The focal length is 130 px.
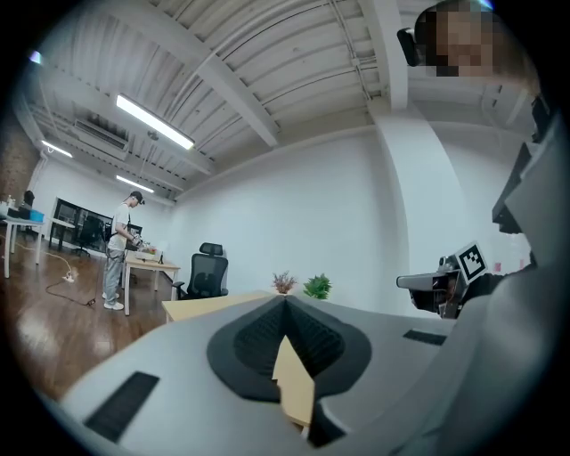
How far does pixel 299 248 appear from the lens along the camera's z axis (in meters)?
1.762

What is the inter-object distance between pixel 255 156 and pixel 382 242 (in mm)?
2763

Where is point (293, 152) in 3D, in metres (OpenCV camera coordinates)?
(0.119, -1.415, 2.294)

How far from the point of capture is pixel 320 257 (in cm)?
159.6

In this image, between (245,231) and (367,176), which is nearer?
(367,176)

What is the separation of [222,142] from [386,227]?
3788 mm

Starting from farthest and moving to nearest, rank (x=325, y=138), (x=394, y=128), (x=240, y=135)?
(x=240, y=135) → (x=325, y=138) → (x=394, y=128)

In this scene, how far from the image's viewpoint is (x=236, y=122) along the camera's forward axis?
7.476ft

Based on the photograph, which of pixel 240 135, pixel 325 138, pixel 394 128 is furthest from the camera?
pixel 240 135

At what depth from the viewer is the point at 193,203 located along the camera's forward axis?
151.26 inches

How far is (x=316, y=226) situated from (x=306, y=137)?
1.594 m

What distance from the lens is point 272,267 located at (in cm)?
188.6

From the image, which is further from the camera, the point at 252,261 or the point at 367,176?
the point at 252,261

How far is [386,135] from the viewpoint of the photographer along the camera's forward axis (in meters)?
1.231

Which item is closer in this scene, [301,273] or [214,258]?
[301,273]

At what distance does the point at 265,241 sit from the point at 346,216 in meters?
1.215

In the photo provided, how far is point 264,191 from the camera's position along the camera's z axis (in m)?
2.372

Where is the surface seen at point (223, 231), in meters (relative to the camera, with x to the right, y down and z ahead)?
(-1.346, 0.047, 2.671)

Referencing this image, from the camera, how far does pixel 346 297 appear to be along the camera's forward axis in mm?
1328

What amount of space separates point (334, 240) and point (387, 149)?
1278mm

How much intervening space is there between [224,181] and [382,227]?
11.426 feet

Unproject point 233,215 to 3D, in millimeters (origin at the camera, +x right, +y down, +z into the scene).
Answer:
(-1088, -282, 2629)

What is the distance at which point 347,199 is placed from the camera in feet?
5.292
